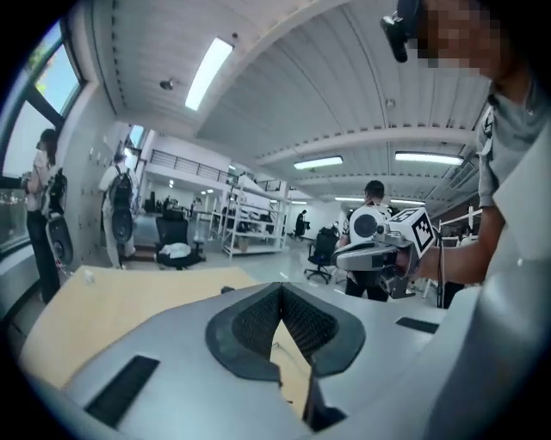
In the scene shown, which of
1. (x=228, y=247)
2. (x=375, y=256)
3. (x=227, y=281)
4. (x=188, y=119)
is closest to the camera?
(x=375, y=256)

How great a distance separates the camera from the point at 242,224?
342.7 centimetres

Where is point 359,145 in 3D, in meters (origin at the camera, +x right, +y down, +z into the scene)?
(1.620, -1.488, 2.160)

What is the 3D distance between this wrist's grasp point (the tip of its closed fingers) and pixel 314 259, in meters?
2.804

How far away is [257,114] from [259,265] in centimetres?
314.8

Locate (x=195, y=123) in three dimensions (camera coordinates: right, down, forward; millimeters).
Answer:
(-1778, -2084, 2149)

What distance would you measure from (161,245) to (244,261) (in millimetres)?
1896

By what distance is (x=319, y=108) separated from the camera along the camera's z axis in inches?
61.34

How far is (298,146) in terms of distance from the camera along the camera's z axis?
2733 millimetres

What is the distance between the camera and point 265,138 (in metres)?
2.657

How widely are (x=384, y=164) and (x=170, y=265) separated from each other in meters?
4.469

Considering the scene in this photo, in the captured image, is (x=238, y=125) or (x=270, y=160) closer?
(x=238, y=125)

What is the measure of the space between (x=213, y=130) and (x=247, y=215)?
2254mm

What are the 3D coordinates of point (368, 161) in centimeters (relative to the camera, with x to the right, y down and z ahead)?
(216.1, -140.6, 260.0)

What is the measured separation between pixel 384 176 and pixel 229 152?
14.390ft

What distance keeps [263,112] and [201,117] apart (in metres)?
1.112

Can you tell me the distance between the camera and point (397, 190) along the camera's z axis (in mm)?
3492

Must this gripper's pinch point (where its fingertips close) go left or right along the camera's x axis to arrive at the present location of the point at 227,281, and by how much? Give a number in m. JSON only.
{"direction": "left", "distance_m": 0.296}

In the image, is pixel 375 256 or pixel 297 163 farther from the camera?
pixel 297 163

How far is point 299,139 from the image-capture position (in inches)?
98.00

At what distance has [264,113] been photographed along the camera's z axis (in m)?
1.852

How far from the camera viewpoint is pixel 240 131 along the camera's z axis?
244.7 centimetres

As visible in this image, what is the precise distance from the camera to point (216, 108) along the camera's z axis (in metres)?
1.771

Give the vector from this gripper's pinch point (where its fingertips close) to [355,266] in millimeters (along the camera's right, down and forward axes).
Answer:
(107, 18, 63)

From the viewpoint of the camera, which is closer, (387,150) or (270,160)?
(387,150)

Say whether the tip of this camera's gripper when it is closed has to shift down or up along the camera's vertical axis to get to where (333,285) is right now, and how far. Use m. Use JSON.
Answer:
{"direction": "down", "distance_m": 1.347}

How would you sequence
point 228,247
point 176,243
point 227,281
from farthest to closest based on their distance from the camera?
point 228,247
point 176,243
point 227,281
